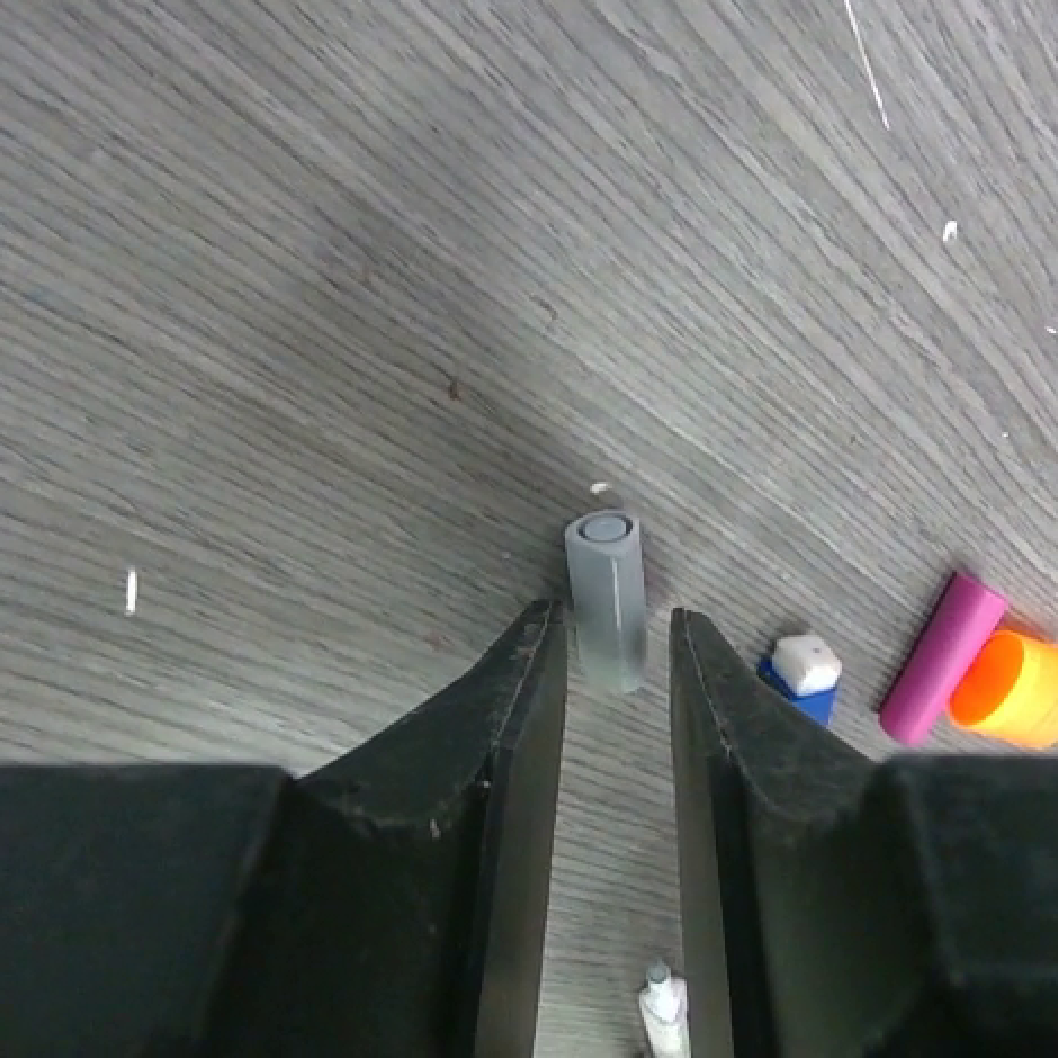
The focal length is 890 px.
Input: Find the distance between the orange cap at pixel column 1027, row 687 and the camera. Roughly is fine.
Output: approximately 20 cm
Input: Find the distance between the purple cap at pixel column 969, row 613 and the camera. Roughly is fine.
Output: approximately 19 cm
